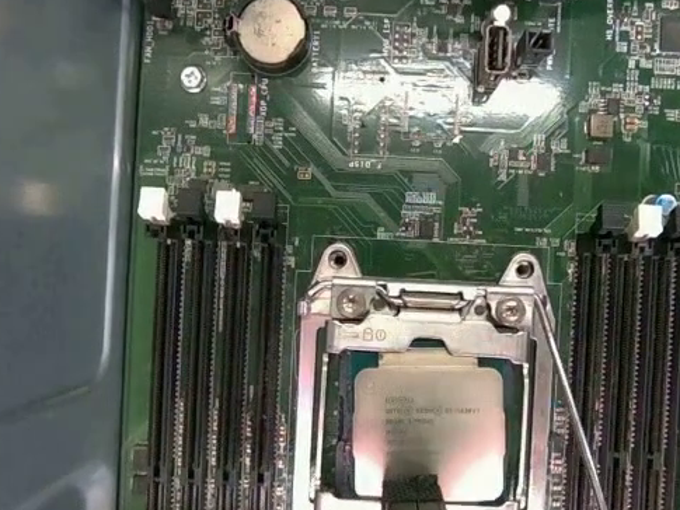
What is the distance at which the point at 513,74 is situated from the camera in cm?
16.7

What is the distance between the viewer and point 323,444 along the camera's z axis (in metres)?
0.162

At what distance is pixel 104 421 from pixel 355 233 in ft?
0.297

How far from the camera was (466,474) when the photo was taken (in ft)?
0.502

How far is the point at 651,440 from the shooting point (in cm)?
15.6

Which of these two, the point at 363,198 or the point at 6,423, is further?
the point at 363,198

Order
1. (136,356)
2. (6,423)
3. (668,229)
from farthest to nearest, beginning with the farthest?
(136,356), (668,229), (6,423)

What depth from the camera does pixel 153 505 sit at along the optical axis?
6.52 inches

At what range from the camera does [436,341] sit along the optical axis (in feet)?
0.519

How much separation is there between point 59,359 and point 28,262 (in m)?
0.028

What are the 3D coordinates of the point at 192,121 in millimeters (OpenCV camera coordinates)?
(-44, -40, 173)

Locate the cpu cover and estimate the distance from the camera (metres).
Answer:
(313, 412), 0.164 metres

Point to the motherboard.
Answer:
(397, 91)

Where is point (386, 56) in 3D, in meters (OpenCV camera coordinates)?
(0.014, -0.060, 0.170)

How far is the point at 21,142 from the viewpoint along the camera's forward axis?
0.410ft

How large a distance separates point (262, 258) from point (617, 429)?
11.6 centimetres

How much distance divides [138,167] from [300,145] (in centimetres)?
4.9

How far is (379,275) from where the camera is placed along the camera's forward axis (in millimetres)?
166

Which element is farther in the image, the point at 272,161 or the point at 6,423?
the point at 272,161
